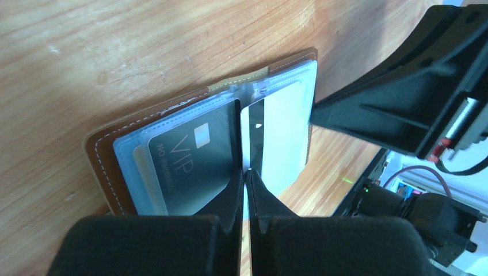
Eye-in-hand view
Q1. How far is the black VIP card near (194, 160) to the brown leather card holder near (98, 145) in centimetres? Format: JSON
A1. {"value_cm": 4.2}

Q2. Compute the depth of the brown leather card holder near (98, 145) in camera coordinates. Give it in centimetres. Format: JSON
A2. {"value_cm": 9.3}

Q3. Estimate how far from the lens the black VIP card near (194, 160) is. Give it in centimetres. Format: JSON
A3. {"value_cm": 12.1}

